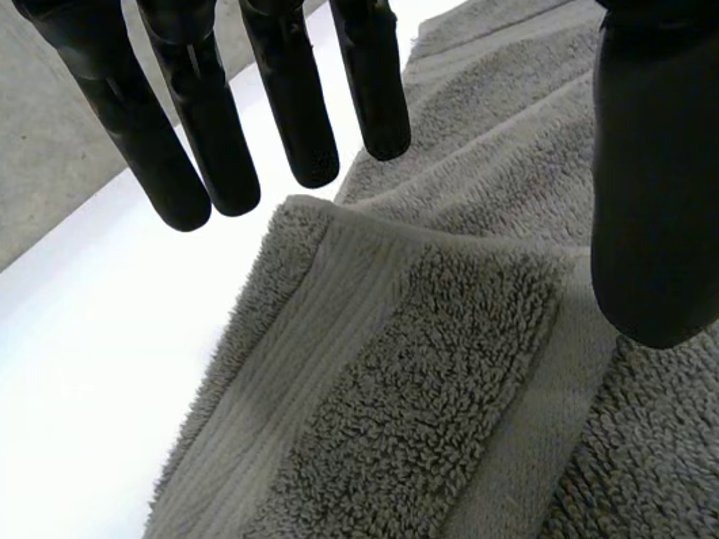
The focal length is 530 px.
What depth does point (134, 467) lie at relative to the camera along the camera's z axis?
9.74 inches

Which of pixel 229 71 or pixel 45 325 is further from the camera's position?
pixel 229 71

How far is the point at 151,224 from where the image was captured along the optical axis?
43.7 cm

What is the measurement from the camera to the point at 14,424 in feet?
1.034

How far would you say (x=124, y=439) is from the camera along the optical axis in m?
0.264

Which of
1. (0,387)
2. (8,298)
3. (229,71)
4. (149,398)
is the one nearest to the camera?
(149,398)

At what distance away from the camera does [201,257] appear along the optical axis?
14.03 inches

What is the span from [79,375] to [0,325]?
17.8cm

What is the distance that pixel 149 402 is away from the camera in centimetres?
27.5

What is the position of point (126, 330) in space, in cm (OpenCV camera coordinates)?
(-14.6, 3.8, 33.2)

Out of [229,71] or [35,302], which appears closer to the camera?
[35,302]

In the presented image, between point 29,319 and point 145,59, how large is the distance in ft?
1.090

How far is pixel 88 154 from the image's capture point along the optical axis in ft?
1.916

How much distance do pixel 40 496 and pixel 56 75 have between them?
0.457 metres

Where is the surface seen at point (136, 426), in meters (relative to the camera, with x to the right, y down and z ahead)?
(-0.112, 0.079, 0.266)

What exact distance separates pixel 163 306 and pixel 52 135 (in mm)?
348

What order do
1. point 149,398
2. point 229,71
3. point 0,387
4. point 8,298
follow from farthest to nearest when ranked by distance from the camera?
point 229,71 > point 8,298 > point 0,387 > point 149,398

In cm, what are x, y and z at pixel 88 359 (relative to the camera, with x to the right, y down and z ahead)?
(-16.8, 5.6, 32.8)

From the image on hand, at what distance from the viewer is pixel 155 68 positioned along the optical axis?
60.6 cm

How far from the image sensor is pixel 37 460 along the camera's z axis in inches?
11.04

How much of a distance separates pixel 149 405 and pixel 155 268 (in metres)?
0.128

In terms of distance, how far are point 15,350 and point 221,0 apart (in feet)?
1.523
